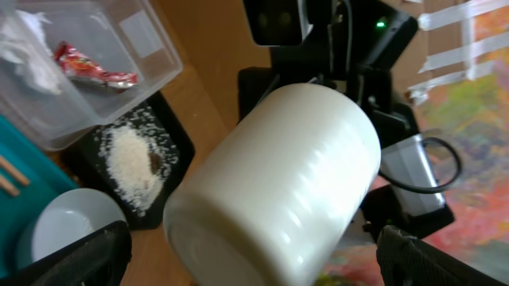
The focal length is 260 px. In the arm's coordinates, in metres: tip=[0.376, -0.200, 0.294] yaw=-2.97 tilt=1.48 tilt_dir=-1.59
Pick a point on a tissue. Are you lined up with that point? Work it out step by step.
Tissue: at (23, 40)
Where the gripper would land if it went straight down: left of the image
Offset right in the image ≈ -0.111 m, ignoring height (the point only appears right of the landing spot because of the viewpoint)
Offset up in the image ≈ 0.256 m
Image right, in the arm's axes = (cos(yaw), sin(yaw)) = (cos(-2.97), sin(-2.97)) = (-0.985, -0.171)
Image up, in the arm's axes = (-sin(yaw), cos(yaw)) = (0.171, -0.985)
Move = offset right × image right + offset up × image up = -0.111 × (-0.985, -0.171) + 0.256 × (0.171, -0.985) = (0.153, -0.233) m
New position = tip + move = (0.376, -0.200) + (0.153, -0.233) = (0.529, -0.433) m
Length of the move = √(0.153² + (-0.233)²) = 0.279 m
Lined up (within 0.02 m)? 0.279 ≥ 0.02, so no
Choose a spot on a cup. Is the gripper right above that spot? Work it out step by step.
Cup: at (273, 175)
Where the gripper would land if it went straight down: left of the image
Offset right in the image ≈ -0.009 m, ignoring height (the point only appears right of the landing spot because of the viewpoint)
Offset up in the image ≈ 0.016 m
Image right, in the arm's axes = (cos(yaw), sin(yaw)) = (cos(-2.97), sin(-2.97)) = (-0.985, -0.171)
Image up, in the arm's axes = (-sin(yaw), cos(yaw)) = (0.171, -0.985)
Move = offset right × image right + offset up × image up = -0.009 × (-0.985, -0.171) + 0.016 × (0.171, -0.985) = (0.012, -0.014) m
New position = tip + move = (0.376, -0.200) + (0.012, -0.014) = (0.388, -0.214) m
Length of the move = √(0.012² + (-0.014)²) = 0.018 m
Lined up (within 0.02 m)? 0.018 < 0.02, so yes
